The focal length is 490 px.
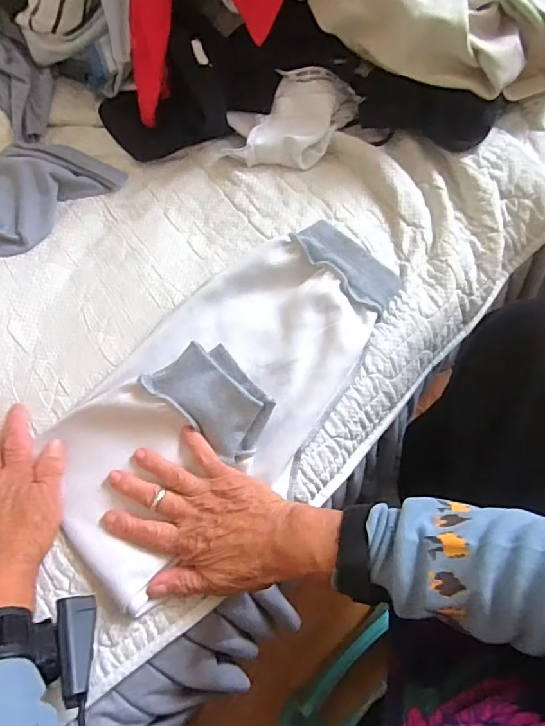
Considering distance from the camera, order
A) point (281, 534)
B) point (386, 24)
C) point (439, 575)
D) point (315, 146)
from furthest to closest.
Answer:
point (315, 146) > point (386, 24) > point (281, 534) > point (439, 575)

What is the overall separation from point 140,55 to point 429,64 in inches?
12.43

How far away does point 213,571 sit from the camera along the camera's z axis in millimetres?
391

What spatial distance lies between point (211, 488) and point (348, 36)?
0.492 meters

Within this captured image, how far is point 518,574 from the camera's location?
11.48 inches

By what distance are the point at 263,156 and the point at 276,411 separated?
1.003ft

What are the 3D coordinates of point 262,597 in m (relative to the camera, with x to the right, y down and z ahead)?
(-0.010, 0.230, 0.479)

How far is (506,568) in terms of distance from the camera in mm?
296

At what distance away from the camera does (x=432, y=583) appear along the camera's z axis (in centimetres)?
31.4

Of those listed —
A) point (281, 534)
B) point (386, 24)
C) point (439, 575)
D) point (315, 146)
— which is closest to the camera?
point (439, 575)

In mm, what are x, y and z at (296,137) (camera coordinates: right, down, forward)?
(27, -258, 557)

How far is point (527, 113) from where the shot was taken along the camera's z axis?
567 millimetres

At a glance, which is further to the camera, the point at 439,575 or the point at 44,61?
the point at 44,61

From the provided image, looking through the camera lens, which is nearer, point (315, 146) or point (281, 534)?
point (281, 534)

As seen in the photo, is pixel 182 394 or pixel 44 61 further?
pixel 44 61

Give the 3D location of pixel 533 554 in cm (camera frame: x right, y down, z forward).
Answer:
(15.5, 11.4, 29.1)

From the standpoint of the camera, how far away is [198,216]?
0.565m

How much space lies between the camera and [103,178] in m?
0.568

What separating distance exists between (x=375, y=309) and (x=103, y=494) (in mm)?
303

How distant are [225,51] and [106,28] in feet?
0.446

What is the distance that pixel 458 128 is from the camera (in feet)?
1.753

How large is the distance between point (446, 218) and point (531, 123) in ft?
0.573

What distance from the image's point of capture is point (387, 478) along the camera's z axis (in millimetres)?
649
